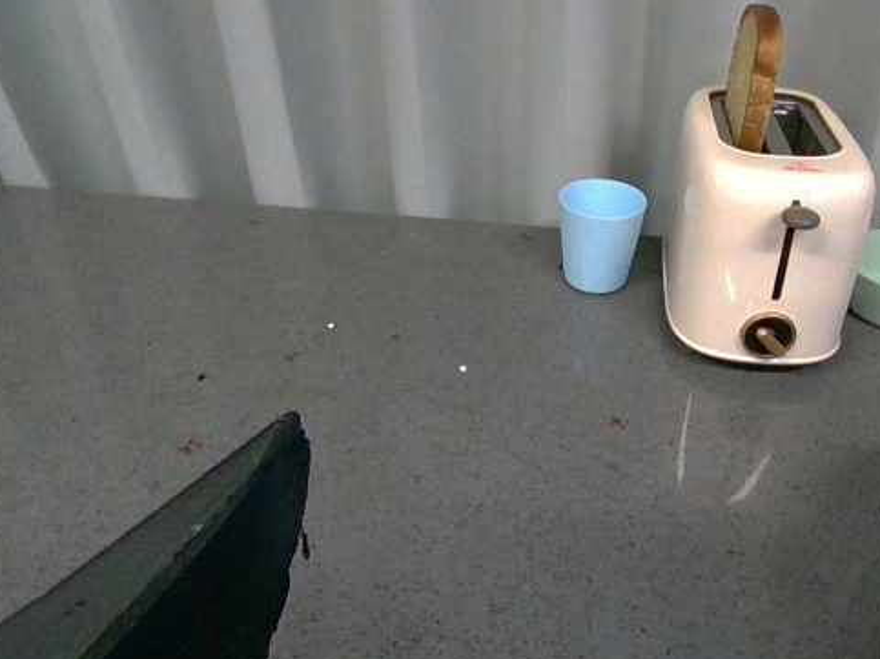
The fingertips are 27.5 cm off the table.
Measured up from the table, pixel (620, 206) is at 6.3 cm.
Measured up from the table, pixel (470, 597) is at 0.0 cm.
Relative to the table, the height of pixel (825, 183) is 15.5 cm.
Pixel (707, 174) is 14.9 cm above the table.
